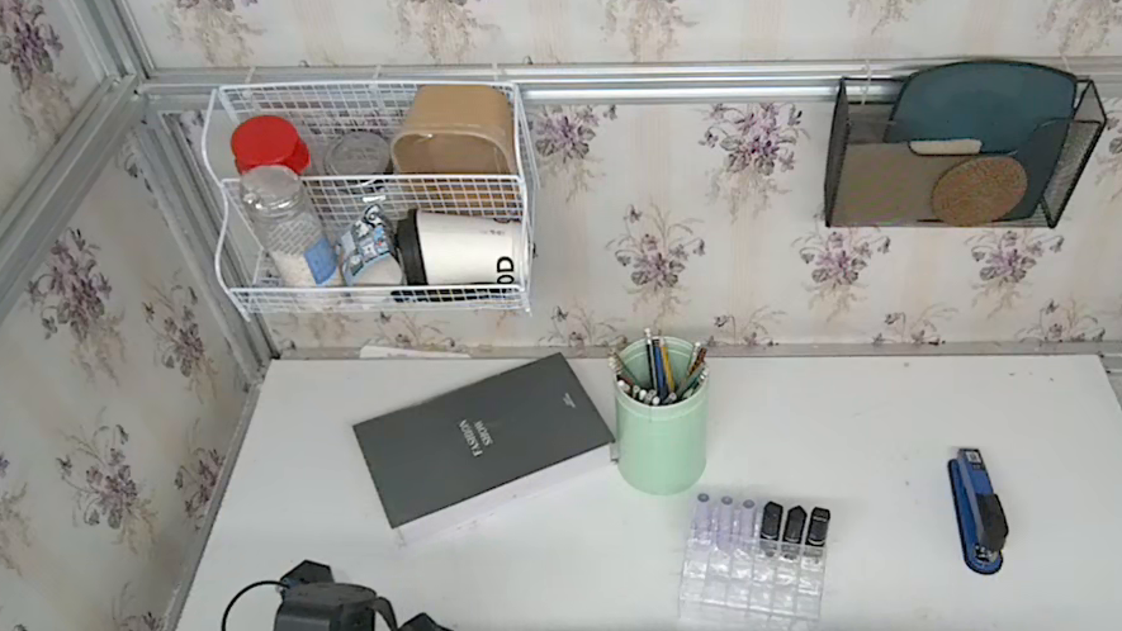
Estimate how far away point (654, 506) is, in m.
1.059
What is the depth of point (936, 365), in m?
1.235
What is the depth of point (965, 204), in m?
1.005
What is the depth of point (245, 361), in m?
1.227
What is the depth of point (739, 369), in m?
1.243
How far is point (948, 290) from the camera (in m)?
1.218
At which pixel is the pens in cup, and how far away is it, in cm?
(656, 383), 104.4 cm
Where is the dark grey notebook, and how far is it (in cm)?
(424, 456), 107.3 cm
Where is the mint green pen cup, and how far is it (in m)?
(661, 397), 0.952 m
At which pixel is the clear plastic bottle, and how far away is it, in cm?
(280, 207), 85.8 cm
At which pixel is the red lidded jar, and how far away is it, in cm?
(260, 141), 93.3 cm
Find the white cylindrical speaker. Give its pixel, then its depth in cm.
(434, 250), 95.2 cm
